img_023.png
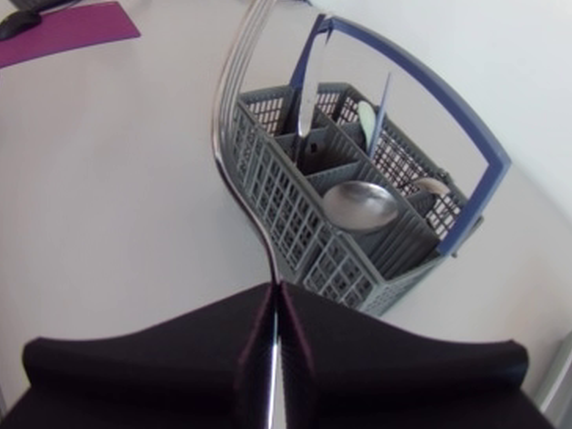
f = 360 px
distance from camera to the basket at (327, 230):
25.9 cm
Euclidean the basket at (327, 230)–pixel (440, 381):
21.9 cm
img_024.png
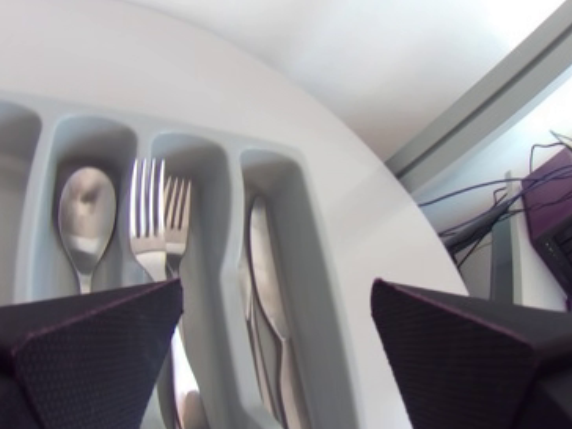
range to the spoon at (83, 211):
20.4 cm
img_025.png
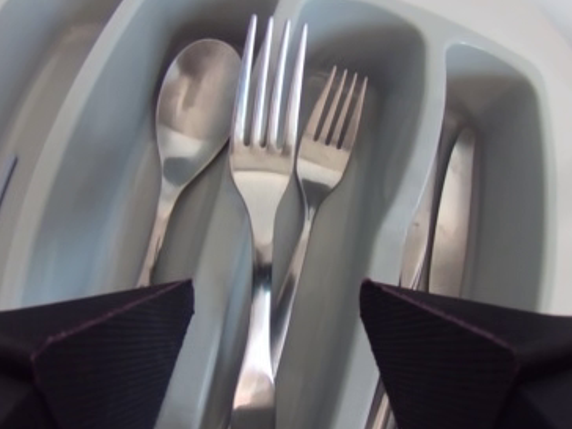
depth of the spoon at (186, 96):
15.0 cm
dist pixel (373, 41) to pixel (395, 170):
6.0 cm
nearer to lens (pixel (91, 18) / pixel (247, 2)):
Pixel (247, 2)
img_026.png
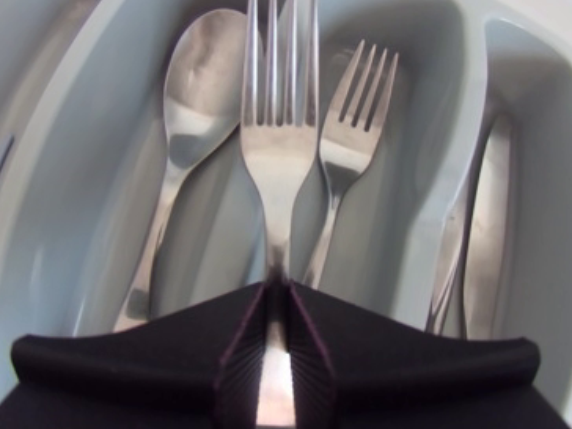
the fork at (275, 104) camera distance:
11.0 cm
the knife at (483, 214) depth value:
14.6 cm
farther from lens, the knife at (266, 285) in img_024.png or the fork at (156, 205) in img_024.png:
The knife
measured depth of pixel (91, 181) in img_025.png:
12.9 cm
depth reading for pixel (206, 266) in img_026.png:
11.3 cm
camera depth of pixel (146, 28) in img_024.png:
36.4 cm
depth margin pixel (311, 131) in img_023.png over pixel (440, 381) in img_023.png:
28.8 cm
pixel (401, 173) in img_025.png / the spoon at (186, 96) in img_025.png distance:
9.9 cm
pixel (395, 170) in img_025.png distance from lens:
13.9 cm
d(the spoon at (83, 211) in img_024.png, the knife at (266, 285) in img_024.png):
14.4 cm
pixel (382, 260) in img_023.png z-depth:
31.6 cm
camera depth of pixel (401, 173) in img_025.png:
13.5 cm
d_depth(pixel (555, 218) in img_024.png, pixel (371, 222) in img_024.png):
24.4 cm
